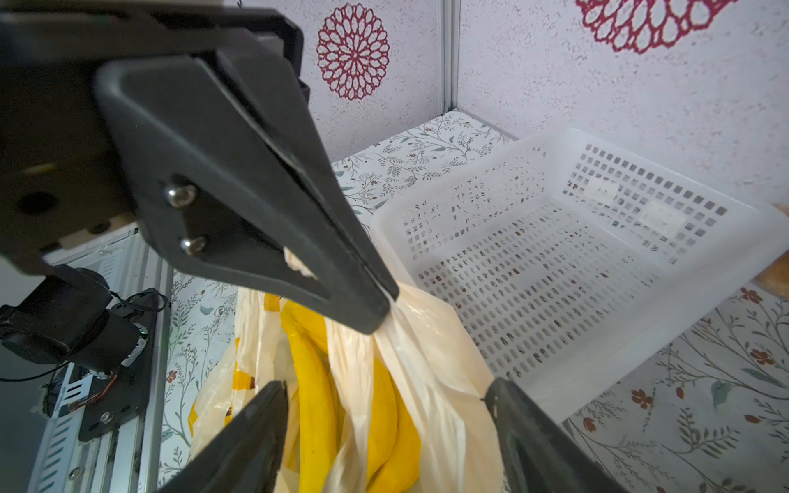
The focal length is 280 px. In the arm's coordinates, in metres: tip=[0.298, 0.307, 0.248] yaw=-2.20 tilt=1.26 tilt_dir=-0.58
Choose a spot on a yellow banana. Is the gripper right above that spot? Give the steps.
Yellow banana: pixel (398, 473)
Going straight down, the gripper lands at: (395, 404)
Gap right in the picture ≈ -0.025 m
Gap up in the picture ≈ 0.008 m, ignoring height (the point only appears below the landing spot because of the viewpoint)
Picture right, in the arm's axes = (cos(yaw), sin(yaw)) = (cos(-2.20), sin(-2.20)) = (-0.589, -0.808)
Picture up, in the arm's axes = (-sin(yaw), cos(yaw)) = (0.808, -0.589)
Move = gap right * picture right + gap up * picture up = -0.025 * (-0.589, -0.808) + 0.008 * (0.808, -0.589) = (0.021, 0.015) m
Target = tip + move = (0.298, 0.307) + (0.021, 0.015) = (0.319, 0.322) m
Distance to move = sqrt(0.021^2 + 0.015^2) = 0.026 m
Lined up (within 0.02 m)? 0.026 >= 0.02, so no
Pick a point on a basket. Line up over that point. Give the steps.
Basket: pixel (579, 250)
Going straight down, the gripper lands at: (395, 404)
Gap right in the picture ≈ 0.233 m
Gap up in the picture ≈ 0.242 m
Picture right, in the arm's axes = (cos(yaw), sin(yaw)) = (cos(-2.20), sin(-2.20)) = (-0.589, -0.808)
Picture up, in the arm's axes = (-sin(yaw), cos(yaw)) = (0.808, -0.589)
Move = gap right * picture right + gap up * picture up = 0.233 * (-0.589, -0.808) + 0.242 * (0.808, -0.589) = (0.058, -0.331) m
Target = tip + move = (0.298, 0.307) + (0.058, -0.331) = (0.356, -0.024) m
Distance to move = sqrt(0.058^2 + (-0.331)^2) = 0.336 m
Lined up already (within 0.02 m)? 0.336 >= 0.02, so no
